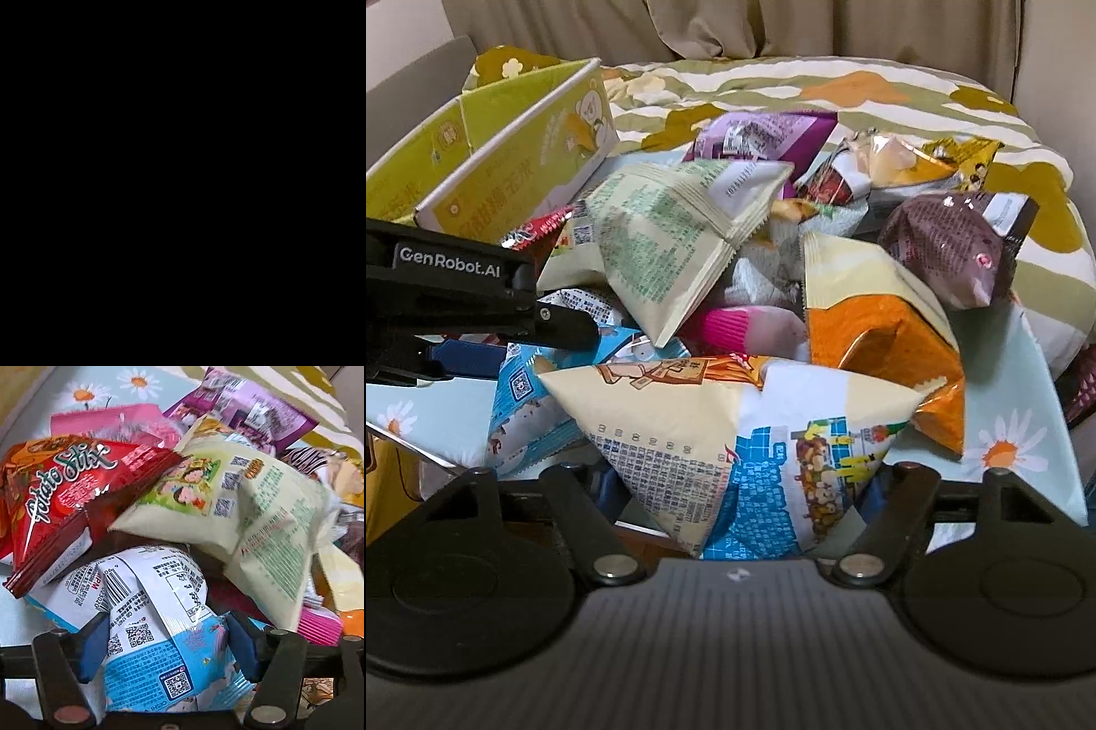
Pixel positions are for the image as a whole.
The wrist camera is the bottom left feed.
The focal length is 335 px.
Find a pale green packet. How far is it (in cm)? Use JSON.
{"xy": [247, 510], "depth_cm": 16.3}
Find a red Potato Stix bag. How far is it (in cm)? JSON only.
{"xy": [68, 497], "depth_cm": 15.9}
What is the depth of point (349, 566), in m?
0.24
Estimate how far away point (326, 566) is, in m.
0.23
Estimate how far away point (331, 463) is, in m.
0.30
